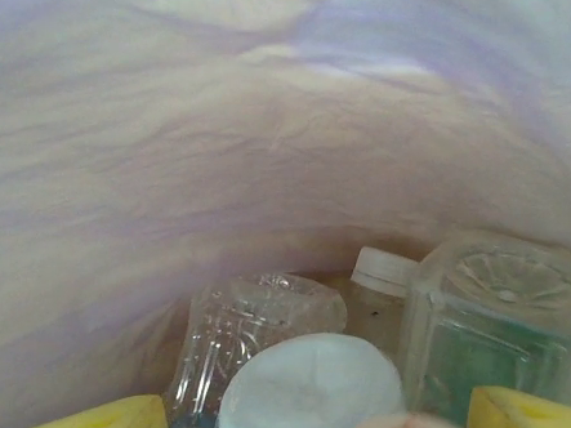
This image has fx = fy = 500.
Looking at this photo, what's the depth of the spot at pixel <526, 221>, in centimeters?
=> 17.6 cm.
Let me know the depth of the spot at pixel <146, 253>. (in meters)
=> 0.136 m, roughly.
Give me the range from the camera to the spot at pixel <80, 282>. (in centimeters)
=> I'd say 12.2 cm.
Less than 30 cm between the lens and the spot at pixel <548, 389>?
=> yes
